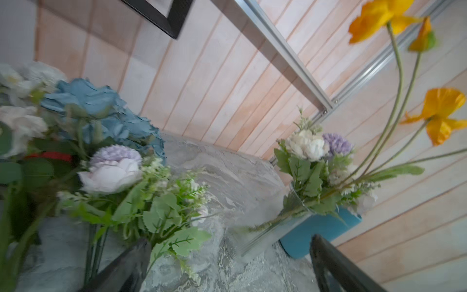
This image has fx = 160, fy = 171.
[request] Suppose you tipped the photo onto its side so its top edge faced right. Which of the blue cylinder vase at 321,227 or the white-lilac spray at 313,146 would sit nearer the left edge?
a. the blue cylinder vase
b. the white-lilac spray
[reply] a
[request] If the photo were rotated 90 degrees clockwise, which would be further right: the blue cylinder vase at 321,227 or the white-lilac spray at 313,146?
a. the white-lilac spray
b. the blue cylinder vase
[reply] a
[request] With depth measured from the camera, does `depth(the white-lilac spray at 313,146) < depth(the blue cylinder vase at 321,227)` hold?
a. yes
b. no
[reply] a
[request] Which vertical edge of the frame is the closest one to the blue cylinder vase at 321,227, left or right?
a. left
b. right
[reply] b
